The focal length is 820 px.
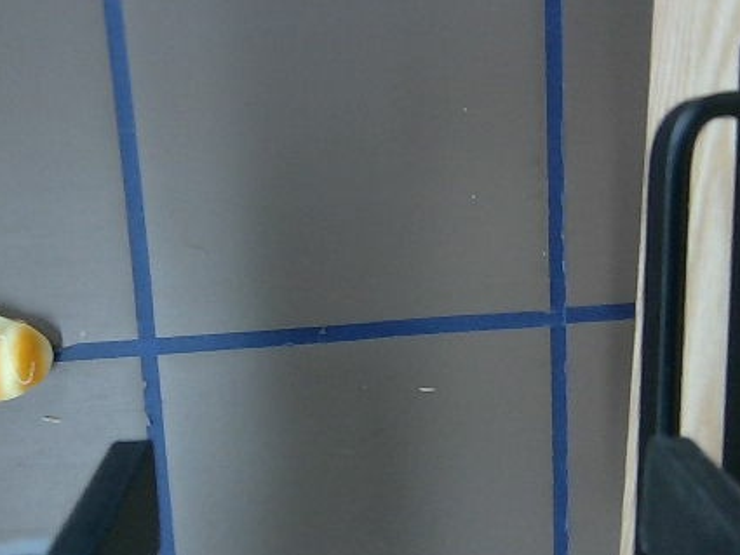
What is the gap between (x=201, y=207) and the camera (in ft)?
1.479

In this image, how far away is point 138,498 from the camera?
129 mm

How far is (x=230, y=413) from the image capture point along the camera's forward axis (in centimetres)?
47.4

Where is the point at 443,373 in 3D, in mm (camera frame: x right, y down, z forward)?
(43, 56, 483)

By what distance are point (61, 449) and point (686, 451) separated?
1.339 ft

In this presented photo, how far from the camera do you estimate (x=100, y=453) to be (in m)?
0.469

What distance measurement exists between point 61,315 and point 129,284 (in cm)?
4.2

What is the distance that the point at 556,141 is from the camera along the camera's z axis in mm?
466

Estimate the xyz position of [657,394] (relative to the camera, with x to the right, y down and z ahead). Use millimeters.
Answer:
(85, 35, 247)

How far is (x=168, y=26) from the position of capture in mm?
432

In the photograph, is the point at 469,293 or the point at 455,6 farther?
the point at 469,293

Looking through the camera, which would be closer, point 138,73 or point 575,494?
point 138,73

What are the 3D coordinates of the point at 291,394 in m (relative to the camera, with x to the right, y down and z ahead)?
(-0.046, 0.068, 0.476)

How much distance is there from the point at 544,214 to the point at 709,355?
189mm

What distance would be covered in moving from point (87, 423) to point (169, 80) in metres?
0.201

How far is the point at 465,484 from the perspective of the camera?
49.7cm

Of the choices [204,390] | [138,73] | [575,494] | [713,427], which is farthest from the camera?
[575,494]

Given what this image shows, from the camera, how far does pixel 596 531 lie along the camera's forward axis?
512 millimetres

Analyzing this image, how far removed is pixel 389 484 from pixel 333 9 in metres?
0.277

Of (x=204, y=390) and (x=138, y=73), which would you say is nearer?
(x=138, y=73)

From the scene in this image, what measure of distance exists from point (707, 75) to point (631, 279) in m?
0.203

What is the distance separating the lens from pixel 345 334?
0.473 m

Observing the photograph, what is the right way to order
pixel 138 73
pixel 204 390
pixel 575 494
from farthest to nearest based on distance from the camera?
pixel 575 494 > pixel 204 390 > pixel 138 73
